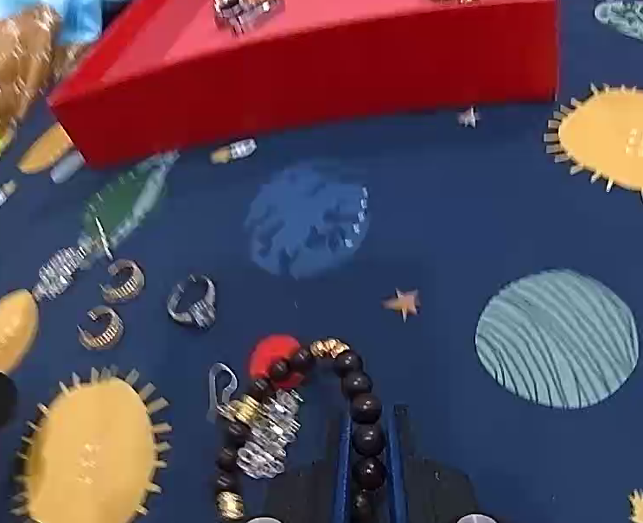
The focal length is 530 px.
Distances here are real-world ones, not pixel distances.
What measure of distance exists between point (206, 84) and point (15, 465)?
175 mm

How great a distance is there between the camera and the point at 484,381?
0.142 metres

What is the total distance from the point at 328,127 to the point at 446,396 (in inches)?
5.31

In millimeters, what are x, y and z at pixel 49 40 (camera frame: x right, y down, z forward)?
(-244, -198, 404)

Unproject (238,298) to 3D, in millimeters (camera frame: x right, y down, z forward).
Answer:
(-29, 13, 187)

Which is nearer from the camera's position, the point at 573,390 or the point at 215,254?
the point at 573,390

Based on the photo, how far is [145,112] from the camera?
0.782 ft

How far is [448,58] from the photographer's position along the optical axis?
19.9 cm

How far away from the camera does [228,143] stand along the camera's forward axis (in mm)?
246

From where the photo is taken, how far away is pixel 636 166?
173mm

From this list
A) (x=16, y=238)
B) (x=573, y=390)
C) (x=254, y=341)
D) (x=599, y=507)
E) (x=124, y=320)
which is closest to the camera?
(x=599, y=507)

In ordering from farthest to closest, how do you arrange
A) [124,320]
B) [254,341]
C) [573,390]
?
1. [124,320]
2. [254,341]
3. [573,390]

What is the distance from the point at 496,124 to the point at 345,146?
2.49 inches

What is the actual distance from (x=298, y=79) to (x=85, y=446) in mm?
165

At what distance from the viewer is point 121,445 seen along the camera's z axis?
0.162m

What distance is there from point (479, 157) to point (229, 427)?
0.435 ft

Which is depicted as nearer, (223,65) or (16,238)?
(223,65)

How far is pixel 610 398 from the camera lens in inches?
5.00

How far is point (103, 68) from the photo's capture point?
0.279 m

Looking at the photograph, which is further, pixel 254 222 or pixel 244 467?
pixel 254 222

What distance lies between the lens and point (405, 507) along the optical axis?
3.25 inches

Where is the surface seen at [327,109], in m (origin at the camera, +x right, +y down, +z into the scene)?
(0.002, -0.066, 0.227)
